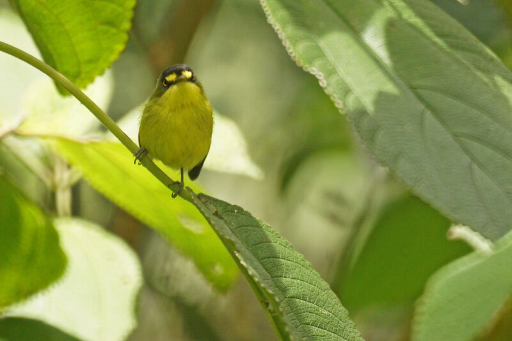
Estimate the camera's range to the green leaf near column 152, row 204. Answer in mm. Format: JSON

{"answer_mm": 497}

